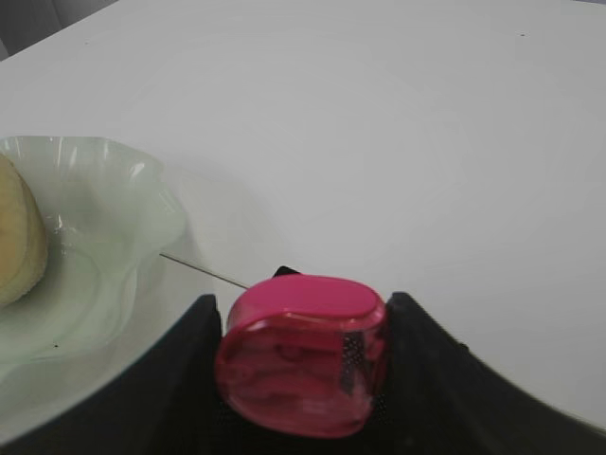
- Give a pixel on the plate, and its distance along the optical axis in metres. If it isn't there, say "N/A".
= column 105, row 283, 0.316 m
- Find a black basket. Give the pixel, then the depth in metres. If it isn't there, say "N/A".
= N/A
